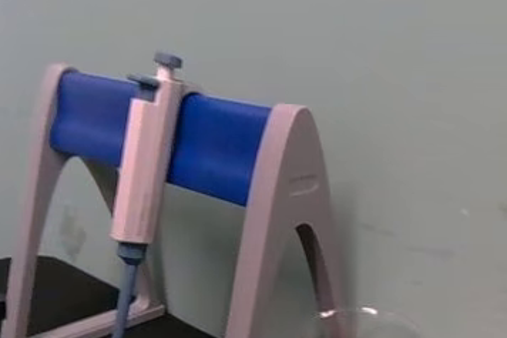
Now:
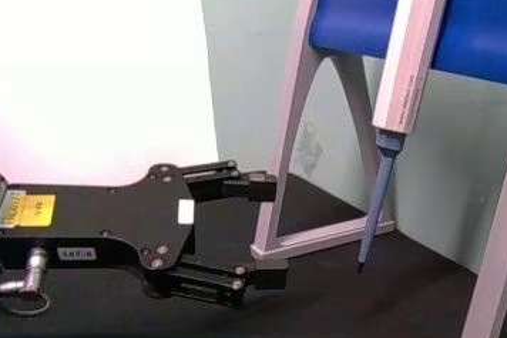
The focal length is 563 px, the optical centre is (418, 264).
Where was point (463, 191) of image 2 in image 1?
[226, 277]
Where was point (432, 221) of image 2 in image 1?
[200, 305]
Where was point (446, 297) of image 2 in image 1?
out of view
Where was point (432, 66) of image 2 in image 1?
[168, 181]
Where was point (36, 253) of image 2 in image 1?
out of view
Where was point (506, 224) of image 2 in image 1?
[238, 325]
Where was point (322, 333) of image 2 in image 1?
out of view
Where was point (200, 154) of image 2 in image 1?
out of view
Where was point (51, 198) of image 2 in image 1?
out of view
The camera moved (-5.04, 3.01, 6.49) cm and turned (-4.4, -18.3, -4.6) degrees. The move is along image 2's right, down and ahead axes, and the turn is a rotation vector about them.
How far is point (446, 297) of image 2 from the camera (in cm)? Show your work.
In image 1: out of view, so can't triangulate
Depth ~ 51.0 cm
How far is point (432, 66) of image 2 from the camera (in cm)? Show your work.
In image 1: (168, 181)
Lens distortion: small
Corrected for the turn = (168, 181) rotated by (4.4, 18.3, 4.6) degrees = (369, 133)
Parallax in y = 133 - 66 = 67 px
Pixels from centre = 133 - 264 = -131 px
Depth = (focal length * move down - pixels from centre * move ahead) / parallax = (563 * 3.01 - (-131) * 6.49) / 67 = (1694.63 - (-850.19)) / 67 = 2544.82 / 67 = 38.0 cm
